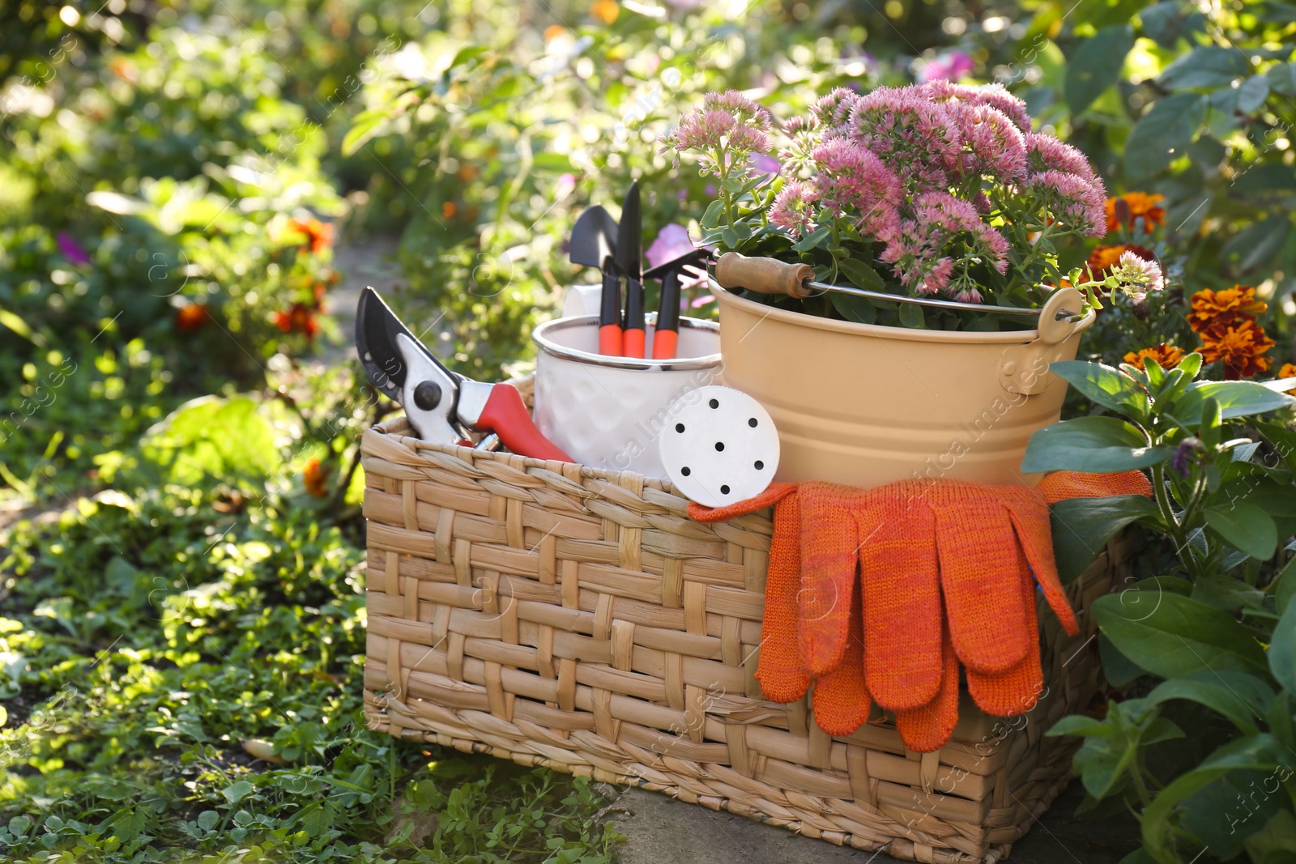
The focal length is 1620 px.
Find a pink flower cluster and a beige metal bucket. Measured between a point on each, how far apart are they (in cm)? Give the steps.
Pink flower cluster: pixel (915, 175), depth ~ 85.4 cm
Beige metal bucket: pixel (898, 391), depth ~ 83.3 cm
Offset in the image plane ~ 11.5 cm
Depth offset = 85.4 - 83.3 = 2.1 cm
Distance = sqrt(offset in the image plane**2 + depth offset**2) = sqrt(11.5**2 + 2.1**2) = 11.7 cm
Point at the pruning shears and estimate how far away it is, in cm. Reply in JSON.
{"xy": [441, 389], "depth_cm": 95.4}
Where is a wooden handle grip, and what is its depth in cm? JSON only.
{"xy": [764, 274], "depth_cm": 84.2}
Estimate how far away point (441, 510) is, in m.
0.941
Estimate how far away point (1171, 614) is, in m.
0.820
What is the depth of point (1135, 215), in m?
1.153
